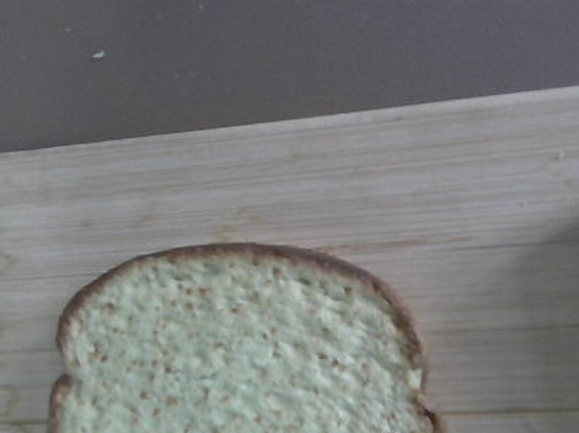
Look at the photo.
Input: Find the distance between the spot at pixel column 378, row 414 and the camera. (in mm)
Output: 163mm
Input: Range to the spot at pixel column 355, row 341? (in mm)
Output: 165mm
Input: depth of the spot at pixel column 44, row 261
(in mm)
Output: 206mm
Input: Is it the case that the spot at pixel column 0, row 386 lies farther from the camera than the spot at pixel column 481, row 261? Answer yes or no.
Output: yes
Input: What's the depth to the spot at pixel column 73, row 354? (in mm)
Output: 182mm
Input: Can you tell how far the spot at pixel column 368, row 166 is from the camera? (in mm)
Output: 184mm
